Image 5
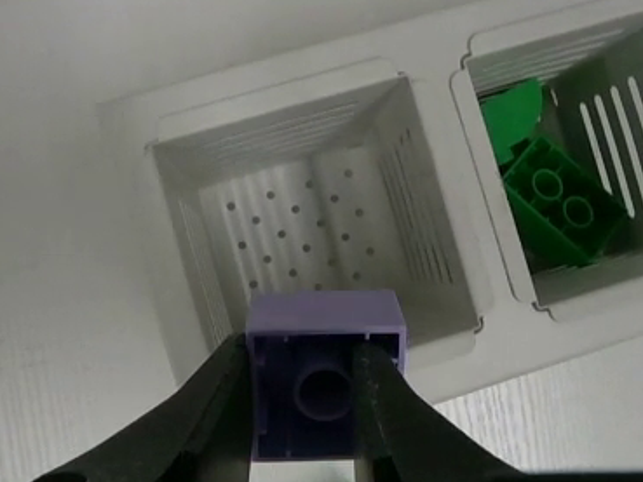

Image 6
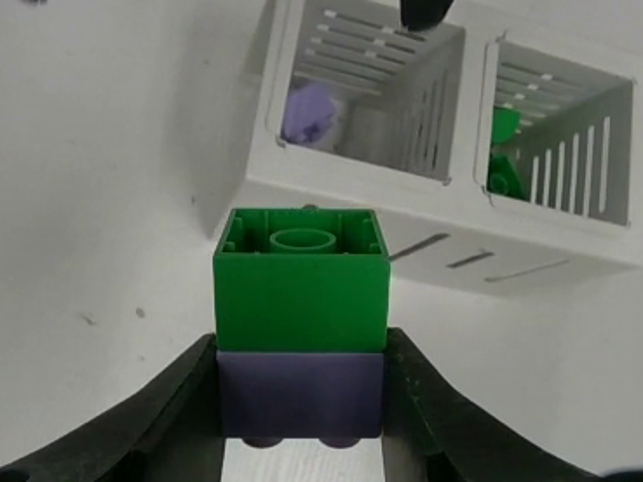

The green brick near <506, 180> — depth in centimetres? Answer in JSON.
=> {"value_cm": 39.0}
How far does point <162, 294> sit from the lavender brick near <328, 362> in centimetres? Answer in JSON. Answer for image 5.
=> {"value_cm": 7.0}
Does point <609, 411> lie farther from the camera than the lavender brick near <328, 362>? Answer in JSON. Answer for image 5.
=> {"value": true}
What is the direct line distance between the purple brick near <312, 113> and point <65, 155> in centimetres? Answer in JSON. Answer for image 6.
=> {"value_cm": 13.9}
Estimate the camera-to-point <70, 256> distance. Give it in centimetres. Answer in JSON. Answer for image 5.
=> {"value_cm": 31.3}
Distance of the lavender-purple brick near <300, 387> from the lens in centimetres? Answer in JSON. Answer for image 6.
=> {"value_cm": 13.2}
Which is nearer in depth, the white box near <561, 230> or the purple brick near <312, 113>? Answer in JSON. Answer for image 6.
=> {"value": "white box"}
